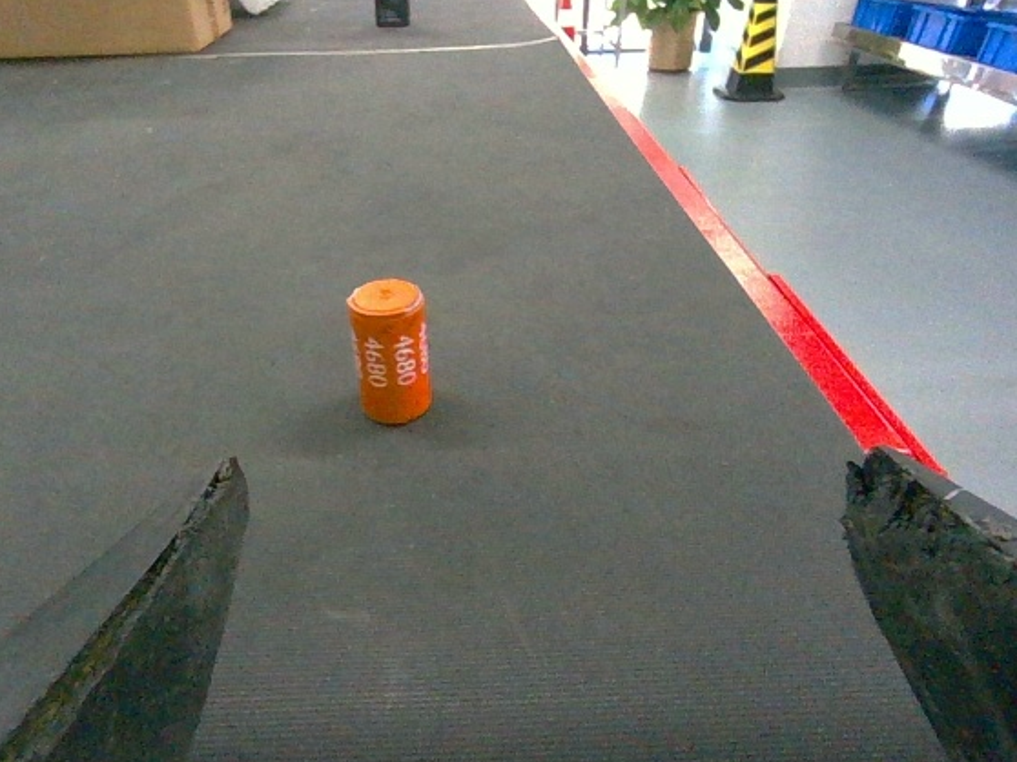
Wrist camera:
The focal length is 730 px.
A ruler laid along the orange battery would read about 3.4 inches.
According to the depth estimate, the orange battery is 16.0 inches from the camera.
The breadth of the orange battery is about 1.6 inches.
